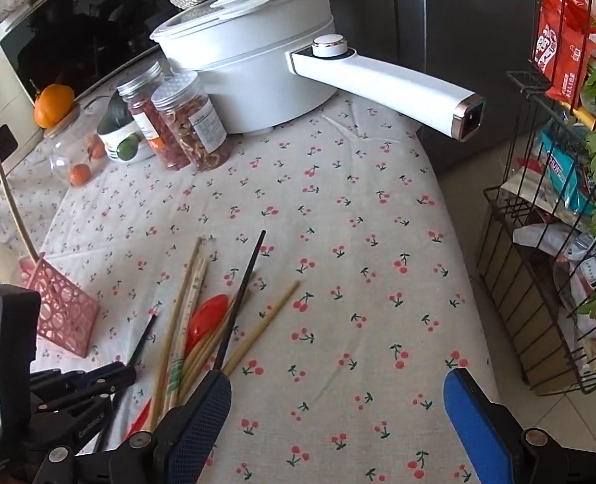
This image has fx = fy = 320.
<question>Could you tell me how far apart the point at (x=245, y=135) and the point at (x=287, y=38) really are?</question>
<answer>14.9 cm</answer>
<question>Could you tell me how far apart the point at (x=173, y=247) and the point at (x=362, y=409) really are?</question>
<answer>25.0 cm</answer>
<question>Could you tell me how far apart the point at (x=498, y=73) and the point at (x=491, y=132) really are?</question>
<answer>17.2 cm</answer>
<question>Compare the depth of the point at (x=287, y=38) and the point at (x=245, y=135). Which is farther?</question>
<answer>the point at (x=245, y=135)</answer>
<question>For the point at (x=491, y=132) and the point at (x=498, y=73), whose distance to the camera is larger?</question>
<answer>the point at (x=491, y=132)</answer>
